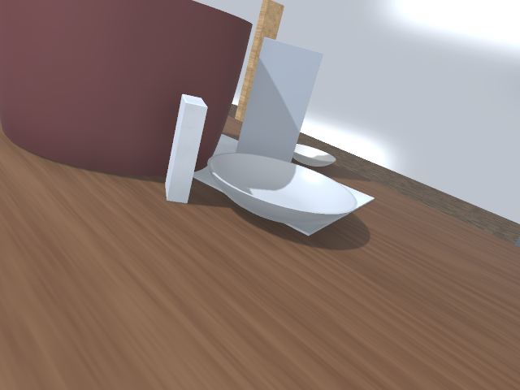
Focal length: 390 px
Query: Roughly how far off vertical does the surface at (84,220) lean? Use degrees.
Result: 90
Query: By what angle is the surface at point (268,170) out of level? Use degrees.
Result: 45
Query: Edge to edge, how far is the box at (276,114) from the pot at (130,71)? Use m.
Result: 0.03
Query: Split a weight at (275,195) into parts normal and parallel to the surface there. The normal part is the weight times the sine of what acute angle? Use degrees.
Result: 90
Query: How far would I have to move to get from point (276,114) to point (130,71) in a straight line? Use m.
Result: 0.23
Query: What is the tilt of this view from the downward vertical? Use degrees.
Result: 70
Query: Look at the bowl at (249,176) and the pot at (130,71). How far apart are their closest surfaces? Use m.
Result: 0.02
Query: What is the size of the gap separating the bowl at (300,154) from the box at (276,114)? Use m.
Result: 0.02
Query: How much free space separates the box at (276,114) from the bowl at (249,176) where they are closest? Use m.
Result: 0.07
